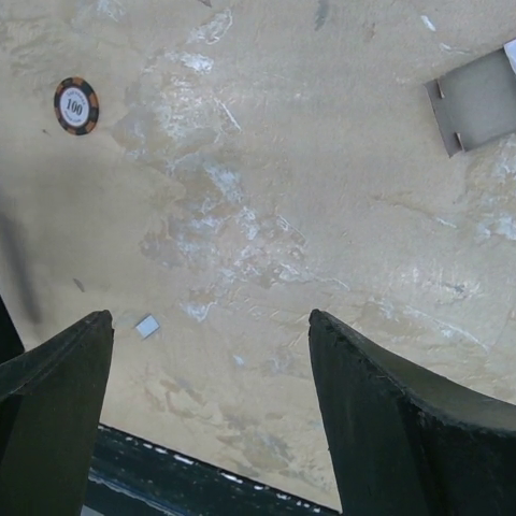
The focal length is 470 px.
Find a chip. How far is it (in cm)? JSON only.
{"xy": [74, 96], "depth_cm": 33.0}
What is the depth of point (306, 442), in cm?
33.8
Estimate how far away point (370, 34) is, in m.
0.24
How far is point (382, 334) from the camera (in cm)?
28.6
